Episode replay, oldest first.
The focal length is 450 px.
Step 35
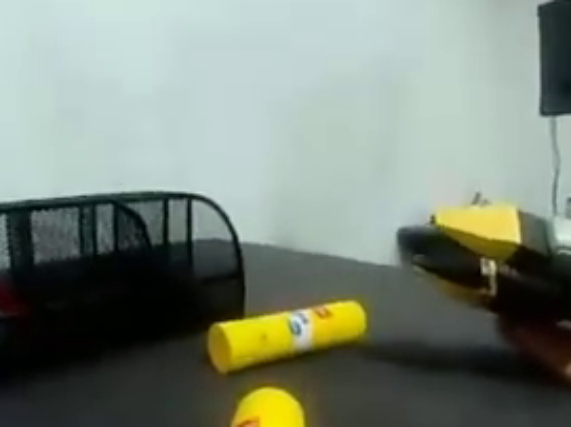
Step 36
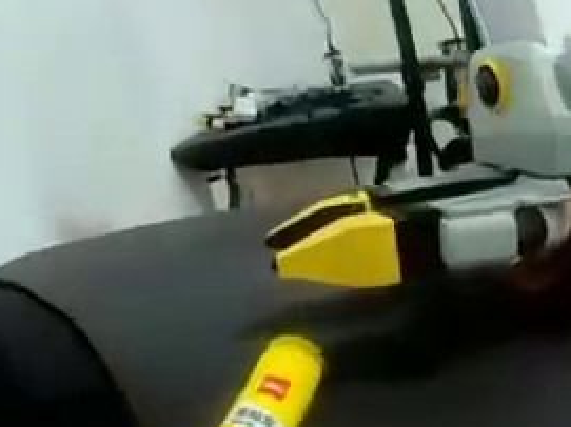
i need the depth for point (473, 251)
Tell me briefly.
Point (473, 251) is at a depth of 0.168 metres.

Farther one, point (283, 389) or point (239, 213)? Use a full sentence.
Of point (283, 389) and point (239, 213), the more distant from the viewpoint is point (239, 213).

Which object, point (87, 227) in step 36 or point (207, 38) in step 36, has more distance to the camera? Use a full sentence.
Of the two, point (87, 227) in step 36 and point (207, 38) in step 36, the farther is point (207, 38) in step 36.

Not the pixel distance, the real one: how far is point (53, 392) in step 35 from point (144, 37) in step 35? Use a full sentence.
A straight line from point (53, 392) in step 35 to point (144, 37) in step 35 would be 0.648 metres long.

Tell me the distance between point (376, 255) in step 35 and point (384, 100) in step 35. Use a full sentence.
Measured point to point, point (376, 255) in step 35 and point (384, 100) in step 35 are 0.447 metres apart.

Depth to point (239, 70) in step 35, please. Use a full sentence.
The camera sees point (239, 70) in step 35 at a depth of 0.860 metres.

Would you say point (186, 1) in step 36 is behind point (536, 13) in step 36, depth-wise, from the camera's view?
Yes

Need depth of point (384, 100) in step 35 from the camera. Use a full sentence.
From the lens, point (384, 100) in step 35 is about 1.235 metres away.

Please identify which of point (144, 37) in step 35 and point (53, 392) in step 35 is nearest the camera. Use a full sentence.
From the camera's viewpoint, the closer of point (144, 37) in step 35 and point (53, 392) in step 35 is point (53, 392) in step 35.

